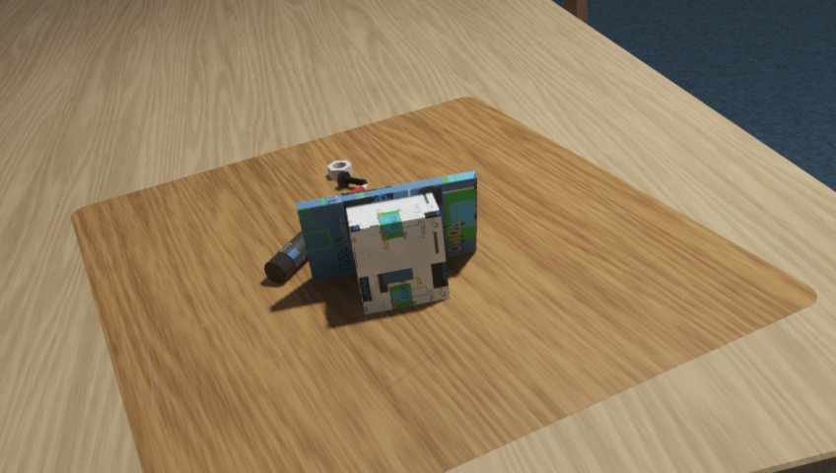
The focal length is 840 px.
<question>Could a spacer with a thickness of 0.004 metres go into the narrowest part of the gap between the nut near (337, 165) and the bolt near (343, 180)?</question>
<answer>yes</answer>
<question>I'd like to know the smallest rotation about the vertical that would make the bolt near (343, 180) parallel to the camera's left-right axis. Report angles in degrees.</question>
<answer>30</answer>
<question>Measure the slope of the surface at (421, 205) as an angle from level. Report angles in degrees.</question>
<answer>0</answer>
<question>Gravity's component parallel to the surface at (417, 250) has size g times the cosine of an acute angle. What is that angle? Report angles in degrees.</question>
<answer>0</answer>
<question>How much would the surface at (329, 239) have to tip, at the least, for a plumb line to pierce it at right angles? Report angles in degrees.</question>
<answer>73</answer>
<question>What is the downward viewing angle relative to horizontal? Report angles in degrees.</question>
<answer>30</answer>
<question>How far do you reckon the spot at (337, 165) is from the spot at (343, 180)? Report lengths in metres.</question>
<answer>0.034</answer>
